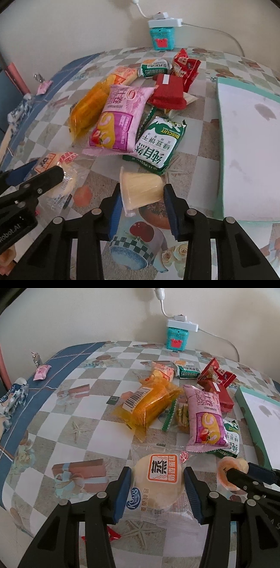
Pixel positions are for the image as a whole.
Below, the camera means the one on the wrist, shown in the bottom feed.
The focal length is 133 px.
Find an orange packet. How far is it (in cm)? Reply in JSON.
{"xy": [148, 404], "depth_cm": 18.8}
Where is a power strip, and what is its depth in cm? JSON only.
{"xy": [182, 325], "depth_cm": 34.7}
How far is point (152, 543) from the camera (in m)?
0.120
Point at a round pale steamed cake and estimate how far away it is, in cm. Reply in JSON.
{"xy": [154, 495], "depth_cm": 10.3}
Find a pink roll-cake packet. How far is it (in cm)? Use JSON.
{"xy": [204, 417], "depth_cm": 16.2}
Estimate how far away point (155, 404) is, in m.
0.194
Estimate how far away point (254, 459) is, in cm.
19.7
